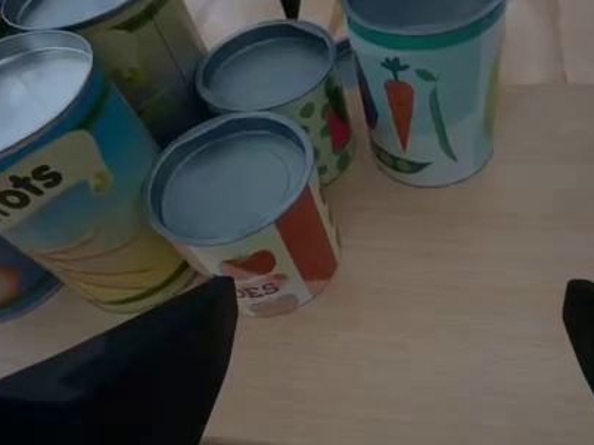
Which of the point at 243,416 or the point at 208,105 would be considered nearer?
the point at 243,416

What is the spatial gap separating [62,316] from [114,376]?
0.617 feet

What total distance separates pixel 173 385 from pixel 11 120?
0.397 ft

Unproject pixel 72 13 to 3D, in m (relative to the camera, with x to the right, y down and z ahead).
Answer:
(-0.085, -0.080, 0.197)

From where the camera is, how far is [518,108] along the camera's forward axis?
243 millimetres

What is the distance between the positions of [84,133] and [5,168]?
0.024 metres

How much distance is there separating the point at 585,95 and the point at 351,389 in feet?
0.645

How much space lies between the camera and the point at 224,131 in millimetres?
202

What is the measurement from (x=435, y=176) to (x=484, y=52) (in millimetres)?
63

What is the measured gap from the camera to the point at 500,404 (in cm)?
16.2

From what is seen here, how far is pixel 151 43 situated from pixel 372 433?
177 mm

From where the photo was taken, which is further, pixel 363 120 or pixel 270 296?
pixel 363 120

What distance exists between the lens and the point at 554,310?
0.176m

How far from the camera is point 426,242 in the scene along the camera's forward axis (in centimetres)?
20.9

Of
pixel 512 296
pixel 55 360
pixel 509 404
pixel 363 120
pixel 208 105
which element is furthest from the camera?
pixel 363 120

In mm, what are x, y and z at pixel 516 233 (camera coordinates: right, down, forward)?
(97, 5, 200)

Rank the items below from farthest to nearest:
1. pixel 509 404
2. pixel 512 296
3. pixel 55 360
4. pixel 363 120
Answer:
pixel 363 120
pixel 512 296
pixel 509 404
pixel 55 360

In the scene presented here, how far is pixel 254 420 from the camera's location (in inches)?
7.22

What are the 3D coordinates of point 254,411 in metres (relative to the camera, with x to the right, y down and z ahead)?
(-0.015, 0.072, 0.185)

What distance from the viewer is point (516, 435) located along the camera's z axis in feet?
0.508

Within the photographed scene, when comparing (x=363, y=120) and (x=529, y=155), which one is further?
(x=363, y=120)

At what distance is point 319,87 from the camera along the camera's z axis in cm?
20.1

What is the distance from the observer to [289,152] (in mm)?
187
